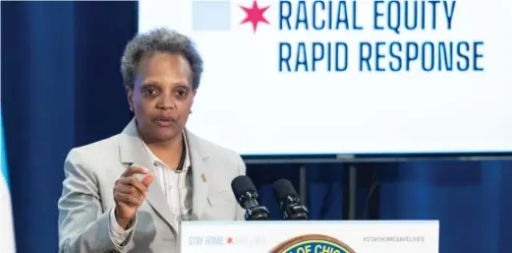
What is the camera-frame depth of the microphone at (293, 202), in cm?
520.5
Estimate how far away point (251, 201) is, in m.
5.201
